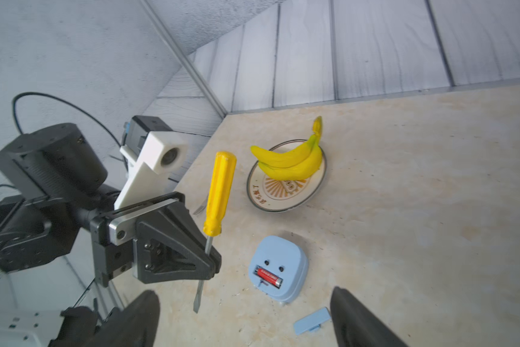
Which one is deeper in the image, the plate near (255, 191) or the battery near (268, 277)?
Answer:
plate
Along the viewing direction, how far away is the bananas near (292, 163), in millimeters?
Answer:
431
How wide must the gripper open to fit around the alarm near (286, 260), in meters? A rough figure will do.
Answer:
0.09
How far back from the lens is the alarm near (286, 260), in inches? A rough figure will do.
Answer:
13
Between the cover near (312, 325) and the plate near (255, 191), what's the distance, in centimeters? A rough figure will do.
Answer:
27
